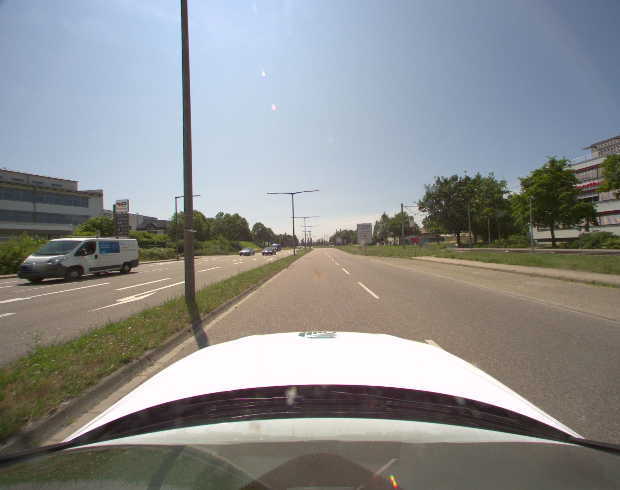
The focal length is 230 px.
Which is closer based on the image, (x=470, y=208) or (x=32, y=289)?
(x=32, y=289)

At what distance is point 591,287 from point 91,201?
72735 millimetres

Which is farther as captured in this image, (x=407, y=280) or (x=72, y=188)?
(x=72, y=188)

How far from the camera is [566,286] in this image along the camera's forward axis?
24.2ft

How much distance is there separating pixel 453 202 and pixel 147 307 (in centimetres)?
4491

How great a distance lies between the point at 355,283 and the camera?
9342 millimetres

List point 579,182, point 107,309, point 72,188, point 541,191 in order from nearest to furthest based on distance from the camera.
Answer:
point 107,309 → point 541,191 → point 579,182 → point 72,188

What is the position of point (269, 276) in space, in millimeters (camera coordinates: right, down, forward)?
(-2174, 1583, 11173)

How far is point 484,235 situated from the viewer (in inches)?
1787

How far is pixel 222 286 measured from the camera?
759 centimetres

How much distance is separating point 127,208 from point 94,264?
55.1ft

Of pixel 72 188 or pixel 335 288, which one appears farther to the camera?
pixel 72 188

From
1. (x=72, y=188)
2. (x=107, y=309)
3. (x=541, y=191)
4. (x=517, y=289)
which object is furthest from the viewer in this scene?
(x=72, y=188)

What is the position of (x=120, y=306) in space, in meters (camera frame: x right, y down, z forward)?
(-5.04, 1.61, 6.02)

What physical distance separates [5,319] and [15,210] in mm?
60466

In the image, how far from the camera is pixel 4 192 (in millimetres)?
41174

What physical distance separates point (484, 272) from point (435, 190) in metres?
37.6

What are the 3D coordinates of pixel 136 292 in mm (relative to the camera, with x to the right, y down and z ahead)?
(-6084, 1639, 7960)

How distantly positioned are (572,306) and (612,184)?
87.0ft

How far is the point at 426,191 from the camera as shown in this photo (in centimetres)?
4435

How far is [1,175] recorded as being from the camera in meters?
44.0

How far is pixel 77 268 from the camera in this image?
11.5 metres

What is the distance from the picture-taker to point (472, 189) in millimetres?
38274
